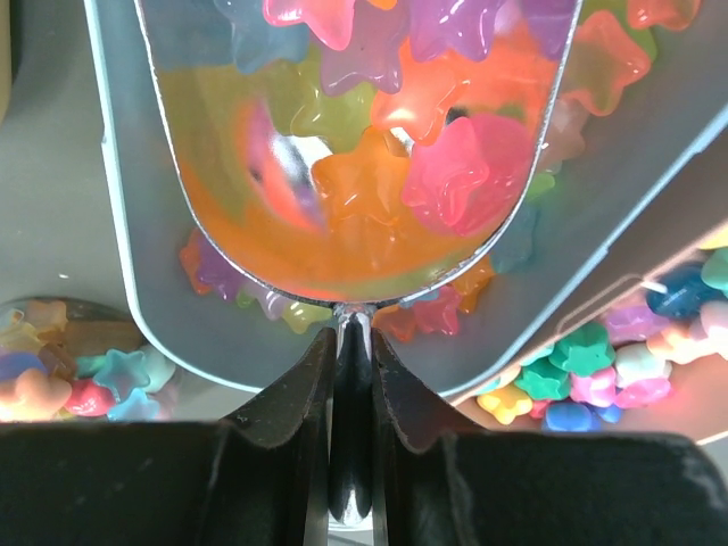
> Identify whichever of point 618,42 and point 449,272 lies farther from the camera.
point 449,272
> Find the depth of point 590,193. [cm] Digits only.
9.8
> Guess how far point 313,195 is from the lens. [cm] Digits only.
10.4
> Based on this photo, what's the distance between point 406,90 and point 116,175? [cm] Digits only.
6.1
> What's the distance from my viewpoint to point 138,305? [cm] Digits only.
10.8
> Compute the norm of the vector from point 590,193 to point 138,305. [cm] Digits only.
10.9
